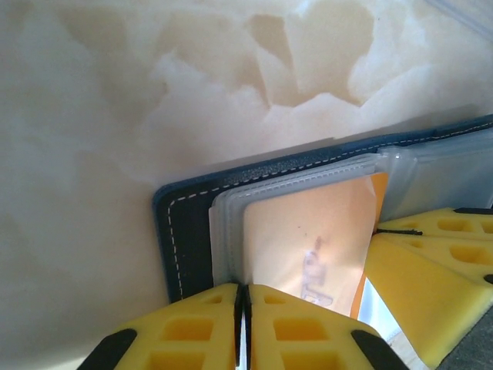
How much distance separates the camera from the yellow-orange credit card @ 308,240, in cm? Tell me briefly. The yellow-orange credit card @ 308,240 sits about 9.8 centimeters away.
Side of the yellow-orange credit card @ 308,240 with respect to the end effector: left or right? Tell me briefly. Right, judging by the image.
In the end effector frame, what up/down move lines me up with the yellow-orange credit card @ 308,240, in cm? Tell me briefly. Approximately 1.4 centimeters up.
